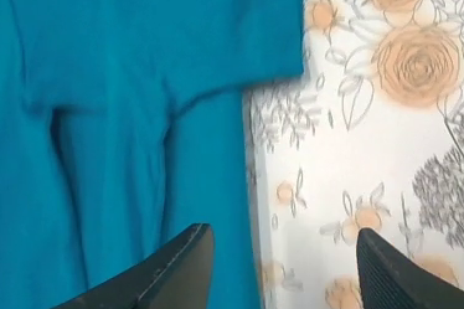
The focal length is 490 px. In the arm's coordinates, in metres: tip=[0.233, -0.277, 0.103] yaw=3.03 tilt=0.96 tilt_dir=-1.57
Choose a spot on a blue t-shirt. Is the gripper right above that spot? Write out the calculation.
Blue t-shirt: at (78, 11)
Where the gripper would land: (311, 228)
Offset right in the image: about -0.121 m
Offset up in the image: about 0.111 m
Image right, in the arm's axes = (cos(yaw), sin(yaw)) = (cos(3.03), sin(3.03)) = (-0.994, 0.111)
Image up, in the arm's axes = (-sin(yaw), cos(yaw)) = (-0.111, -0.994)
Move = offset right * image right + offset up * image up = -0.121 * (-0.994, 0.111) + 0.111 * (-0.111, -0.994) = (0.108, -0.124) m
Target = tip + move = (0.233, -0.277) + (0.108, -0.124) = (0.341, -0.401) m
Length of the move = sqrt(0.108^2 + (-0.124)^2) = 0.164 m
Lined up (within 0.02 m)? 0.164 >= 0.02, so no
